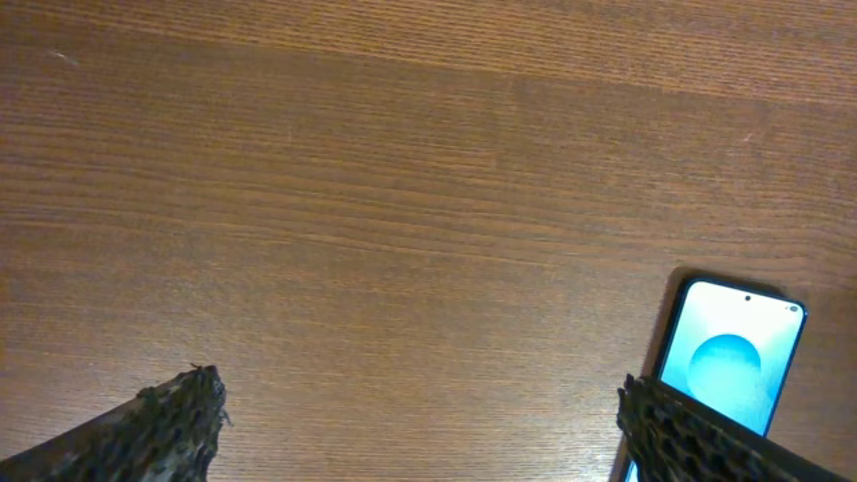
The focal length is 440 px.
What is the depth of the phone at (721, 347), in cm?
27.2
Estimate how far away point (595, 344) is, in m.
0.261
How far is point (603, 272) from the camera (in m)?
0.257
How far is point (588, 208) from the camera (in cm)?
25.2
